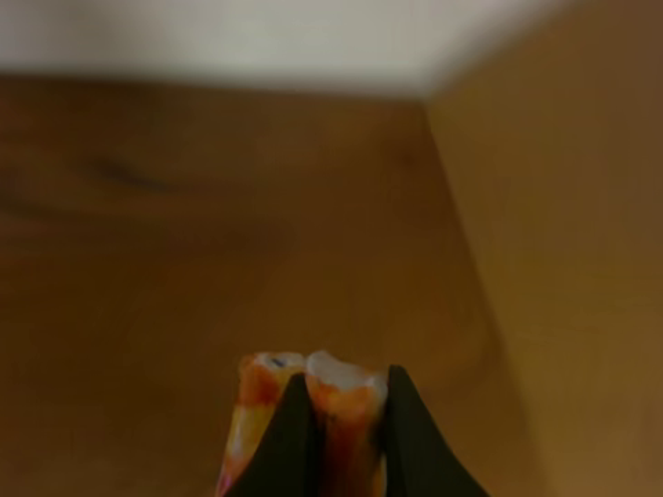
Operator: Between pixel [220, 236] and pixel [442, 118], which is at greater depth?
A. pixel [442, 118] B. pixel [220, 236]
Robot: A. pixel [442, 118]
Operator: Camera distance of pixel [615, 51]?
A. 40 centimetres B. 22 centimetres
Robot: A. 40 centimetres
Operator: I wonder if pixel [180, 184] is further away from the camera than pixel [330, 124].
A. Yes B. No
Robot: B. No
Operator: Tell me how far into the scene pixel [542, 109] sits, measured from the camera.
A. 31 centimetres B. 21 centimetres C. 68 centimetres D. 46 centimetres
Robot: D. 46 centimetres
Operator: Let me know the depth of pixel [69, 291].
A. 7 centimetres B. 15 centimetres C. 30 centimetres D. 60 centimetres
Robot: C. 30 centimetres
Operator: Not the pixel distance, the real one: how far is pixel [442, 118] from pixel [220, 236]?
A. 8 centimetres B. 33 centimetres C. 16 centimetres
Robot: B. 33 centimetres
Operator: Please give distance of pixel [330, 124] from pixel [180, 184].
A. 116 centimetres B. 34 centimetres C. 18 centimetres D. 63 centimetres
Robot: C. 18 centimetres
